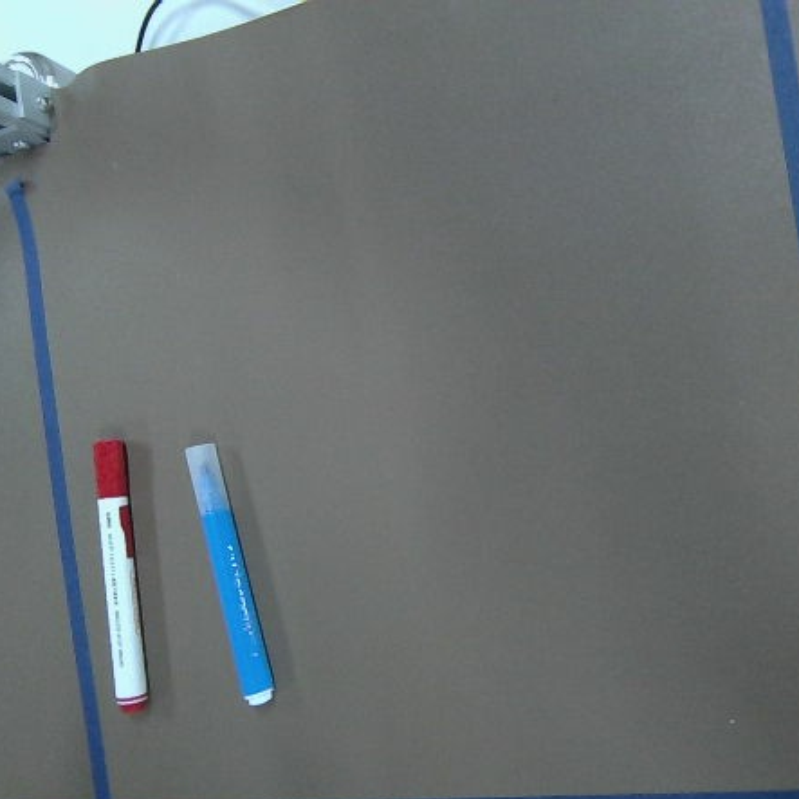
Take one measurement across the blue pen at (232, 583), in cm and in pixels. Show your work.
Actual span ~ 13.2 cm
Opposite edges: (200, 446), (261, 702)
Span in the image = sqrt((261 - 200)**2 + (702 - 446)**2) = 263 px
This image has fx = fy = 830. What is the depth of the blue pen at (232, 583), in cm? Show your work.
Depth = focal length * actual span / span in the image = 830 * 13.2 / 263 = 41.7 cm
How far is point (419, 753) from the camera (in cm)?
39.7
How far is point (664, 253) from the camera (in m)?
0.362
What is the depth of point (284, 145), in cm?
42.0
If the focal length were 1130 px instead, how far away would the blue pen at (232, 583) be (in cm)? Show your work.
Depth = focal length * actual span / span in the image = 1130 * 13.2 / 263 = 56.7 cm
